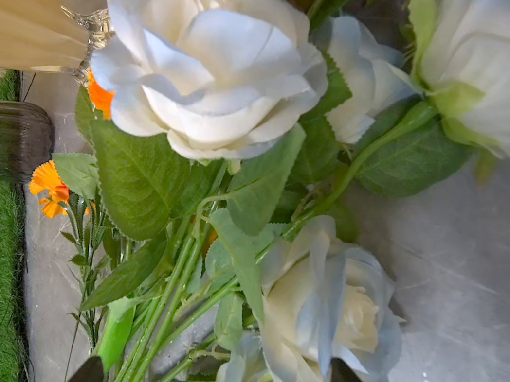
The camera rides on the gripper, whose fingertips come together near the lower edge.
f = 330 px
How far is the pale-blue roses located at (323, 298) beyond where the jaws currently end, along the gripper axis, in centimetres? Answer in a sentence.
The fingertips would come level with the pale-blue roses located at (323, 298) after a forward move of 4.0 cm.
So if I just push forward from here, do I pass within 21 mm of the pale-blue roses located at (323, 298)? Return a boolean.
False
